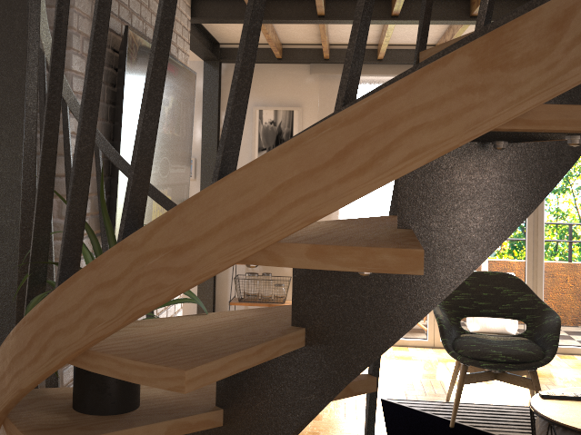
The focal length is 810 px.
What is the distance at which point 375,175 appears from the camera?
1.25m

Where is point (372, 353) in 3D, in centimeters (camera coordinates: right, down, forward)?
(17, 29, 175)

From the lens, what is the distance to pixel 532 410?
10.1ft

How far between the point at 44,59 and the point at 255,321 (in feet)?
3.34

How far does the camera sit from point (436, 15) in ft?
15.4

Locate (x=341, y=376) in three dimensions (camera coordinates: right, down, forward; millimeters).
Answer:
(108, 339, 1775)

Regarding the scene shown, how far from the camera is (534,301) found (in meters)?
5.26

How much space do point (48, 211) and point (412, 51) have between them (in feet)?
16.7

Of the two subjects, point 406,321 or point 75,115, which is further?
point 75,115

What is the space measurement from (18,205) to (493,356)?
3.11 metres

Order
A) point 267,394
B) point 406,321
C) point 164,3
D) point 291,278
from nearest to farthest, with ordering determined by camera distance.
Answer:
point 164,3 < point 406,321 < point 267,394 < point 291,278

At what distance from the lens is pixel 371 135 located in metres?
1.24

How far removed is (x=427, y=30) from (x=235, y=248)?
3.90 ft

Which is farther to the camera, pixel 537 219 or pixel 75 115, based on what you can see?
pixel 537 219

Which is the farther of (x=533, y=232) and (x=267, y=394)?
(x=533, y=232)

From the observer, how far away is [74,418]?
185 cm

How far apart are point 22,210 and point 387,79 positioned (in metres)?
4.99

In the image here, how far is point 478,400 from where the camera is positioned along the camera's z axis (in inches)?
213

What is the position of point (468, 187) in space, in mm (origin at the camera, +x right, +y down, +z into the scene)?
(374, -64, 1717)

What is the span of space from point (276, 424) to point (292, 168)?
787 mm

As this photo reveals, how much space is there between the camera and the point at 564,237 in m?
6.84

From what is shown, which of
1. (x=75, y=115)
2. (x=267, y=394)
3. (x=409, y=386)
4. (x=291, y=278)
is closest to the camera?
(x=267, y=394)

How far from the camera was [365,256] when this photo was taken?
4.20ft
